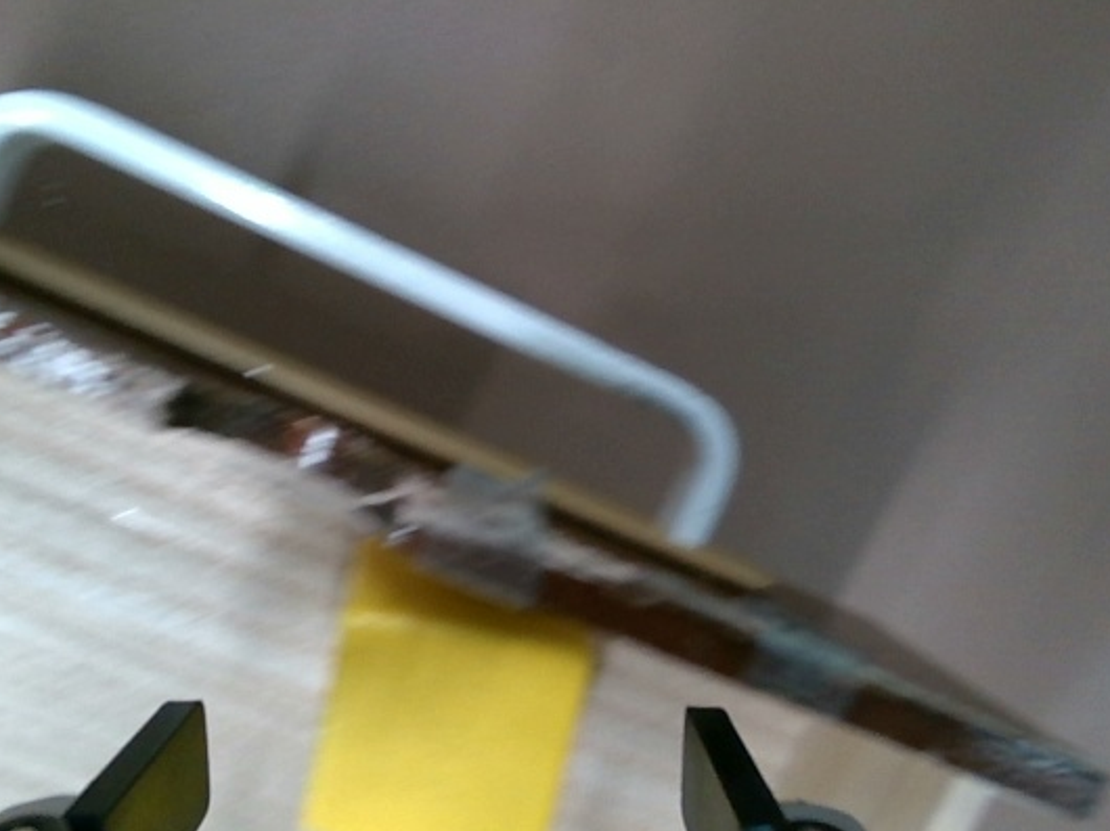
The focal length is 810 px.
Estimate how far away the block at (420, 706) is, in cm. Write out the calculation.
Actual size ≈ 5.0 cm
Edge pixels: (330, 688), (572, 737)
Apparent size = √((572 - 330)² + (737 - 688)²) = 247 px
Depth = focal length · actual size / apparent size = 810 · 5.0 / 247 = 16.4 cm
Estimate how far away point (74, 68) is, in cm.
27.2
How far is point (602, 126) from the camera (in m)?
0.29
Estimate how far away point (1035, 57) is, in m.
0.30
